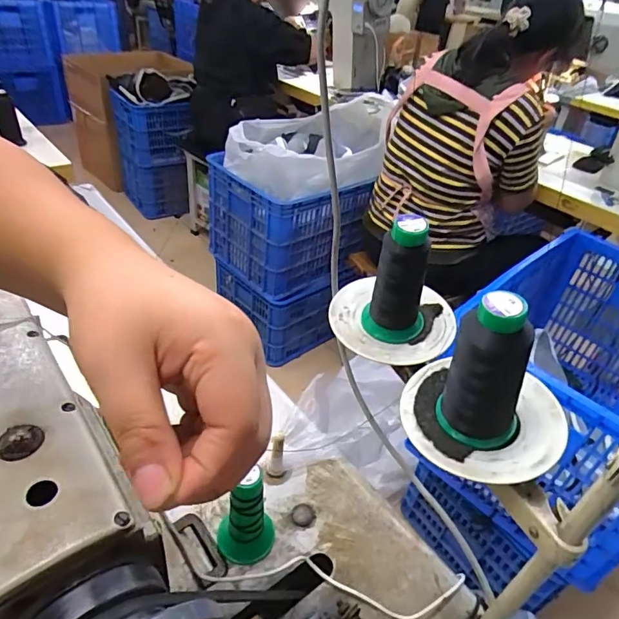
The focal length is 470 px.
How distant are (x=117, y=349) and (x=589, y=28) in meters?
1.557

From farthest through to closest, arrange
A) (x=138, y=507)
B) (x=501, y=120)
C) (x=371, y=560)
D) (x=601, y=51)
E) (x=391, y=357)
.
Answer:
(x=601, y=51) → (x=501, y=120) → (x=371, y=560) → (x=391, y=357) → (x=138, y=507)

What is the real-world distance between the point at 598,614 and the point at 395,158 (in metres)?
1.302

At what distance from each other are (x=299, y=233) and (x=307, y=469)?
0.974 m

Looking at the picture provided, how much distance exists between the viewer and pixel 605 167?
141.8 cm

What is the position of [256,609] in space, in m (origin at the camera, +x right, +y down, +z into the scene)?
(-0.052, 0.296, 0.461)

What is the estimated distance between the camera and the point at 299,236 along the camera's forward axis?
57.61 inches

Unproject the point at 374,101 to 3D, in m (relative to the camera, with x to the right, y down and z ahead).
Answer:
(0.232, -0.738, 1.659)

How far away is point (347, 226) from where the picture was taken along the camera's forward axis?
5.325ft

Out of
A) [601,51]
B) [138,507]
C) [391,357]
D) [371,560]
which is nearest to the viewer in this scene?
[138,507]

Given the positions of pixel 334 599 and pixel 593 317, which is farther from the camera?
pixel 593 317

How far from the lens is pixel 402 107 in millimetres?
1299

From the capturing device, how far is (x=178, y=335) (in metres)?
0.178

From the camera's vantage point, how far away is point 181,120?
2.060m

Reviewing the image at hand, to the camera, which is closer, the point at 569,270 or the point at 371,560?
the point at 371,560

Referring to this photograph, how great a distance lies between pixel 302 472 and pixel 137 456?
17.46 inches

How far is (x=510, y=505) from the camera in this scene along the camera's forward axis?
1.133 ft

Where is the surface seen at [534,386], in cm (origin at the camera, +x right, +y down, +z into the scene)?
(18.7, 6.4, 38.9)

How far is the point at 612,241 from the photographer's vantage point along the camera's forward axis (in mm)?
1277

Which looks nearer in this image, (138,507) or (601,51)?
(138,507)

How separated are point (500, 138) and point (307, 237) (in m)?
0.612

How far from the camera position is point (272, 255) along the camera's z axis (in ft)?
4.947

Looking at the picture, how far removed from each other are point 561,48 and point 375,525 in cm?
126.5
